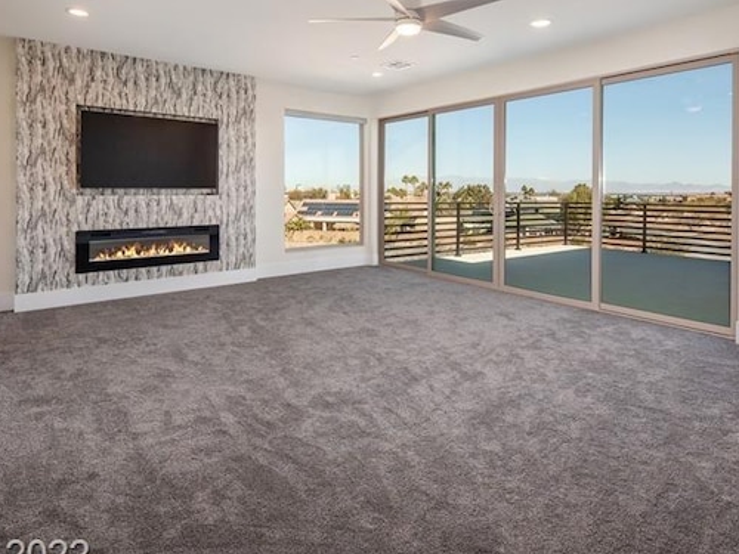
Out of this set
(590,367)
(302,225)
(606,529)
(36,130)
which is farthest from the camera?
(302,225)

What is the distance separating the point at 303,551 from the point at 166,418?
1413 mm

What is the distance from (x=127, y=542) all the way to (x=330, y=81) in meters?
6.55

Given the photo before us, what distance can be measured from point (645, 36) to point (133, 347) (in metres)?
5.11

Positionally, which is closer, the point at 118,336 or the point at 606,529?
the point at 606,529

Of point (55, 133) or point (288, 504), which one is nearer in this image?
point (288, 504)

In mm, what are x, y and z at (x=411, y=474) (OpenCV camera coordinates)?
(177, 824, 2362)

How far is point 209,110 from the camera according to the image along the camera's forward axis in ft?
22.8

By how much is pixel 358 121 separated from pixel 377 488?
23.4 ft

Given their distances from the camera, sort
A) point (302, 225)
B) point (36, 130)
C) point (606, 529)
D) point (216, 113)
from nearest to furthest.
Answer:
point (606, 529) → point (36, 130) → point (216, 113) → point (302, 225)

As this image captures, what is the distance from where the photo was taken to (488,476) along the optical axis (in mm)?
2344

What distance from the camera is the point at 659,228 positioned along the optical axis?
5.12 metres

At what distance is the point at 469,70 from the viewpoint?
6.77 metres

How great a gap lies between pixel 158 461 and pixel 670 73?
200 inches

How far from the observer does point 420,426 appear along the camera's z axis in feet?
9.40

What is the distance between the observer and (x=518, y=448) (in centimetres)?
260

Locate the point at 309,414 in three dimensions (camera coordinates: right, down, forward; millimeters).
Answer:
(-316, 730, 3025)

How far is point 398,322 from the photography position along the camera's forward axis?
16.8ft

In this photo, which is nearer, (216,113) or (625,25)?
(625,25)

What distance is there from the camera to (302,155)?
8.17 meters

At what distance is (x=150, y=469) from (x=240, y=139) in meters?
5.53

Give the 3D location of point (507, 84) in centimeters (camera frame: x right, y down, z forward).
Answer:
(159, -220, 640)

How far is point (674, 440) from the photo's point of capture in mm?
2658
